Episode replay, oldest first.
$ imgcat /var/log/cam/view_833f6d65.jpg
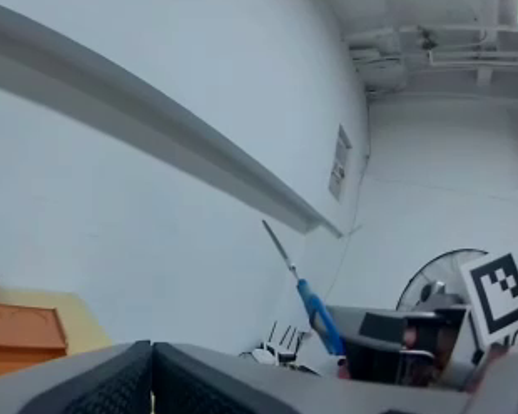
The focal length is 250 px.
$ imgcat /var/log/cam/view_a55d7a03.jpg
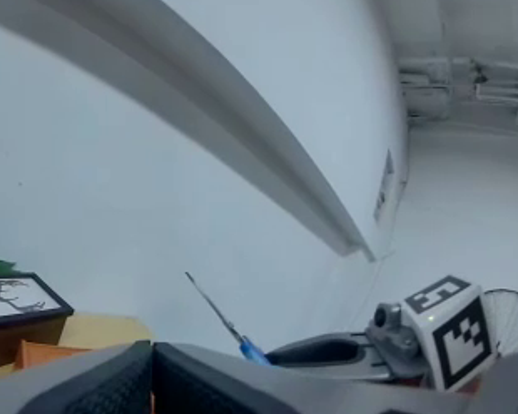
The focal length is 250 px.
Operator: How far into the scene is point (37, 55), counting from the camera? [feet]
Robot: 1.1
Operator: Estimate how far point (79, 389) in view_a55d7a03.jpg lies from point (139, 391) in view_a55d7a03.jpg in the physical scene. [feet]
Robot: 0.1
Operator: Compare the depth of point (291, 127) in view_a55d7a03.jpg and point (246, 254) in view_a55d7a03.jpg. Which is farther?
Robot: point (246, 254) in view_a55d7a03.jpg
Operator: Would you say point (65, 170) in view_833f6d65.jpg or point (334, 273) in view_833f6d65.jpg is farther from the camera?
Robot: point (334, 273) in view_833f6d65.jpg
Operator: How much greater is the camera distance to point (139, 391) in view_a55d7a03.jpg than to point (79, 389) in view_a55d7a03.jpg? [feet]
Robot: 0.1
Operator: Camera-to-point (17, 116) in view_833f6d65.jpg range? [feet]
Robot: 1.5
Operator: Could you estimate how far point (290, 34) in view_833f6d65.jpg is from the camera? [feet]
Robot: 4.6
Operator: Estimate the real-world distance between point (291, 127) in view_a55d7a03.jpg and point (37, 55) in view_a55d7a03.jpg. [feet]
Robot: 2.4
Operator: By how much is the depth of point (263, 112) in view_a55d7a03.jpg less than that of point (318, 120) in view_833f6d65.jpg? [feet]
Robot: 3.4
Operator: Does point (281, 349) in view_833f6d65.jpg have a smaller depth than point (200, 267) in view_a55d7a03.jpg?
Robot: No.
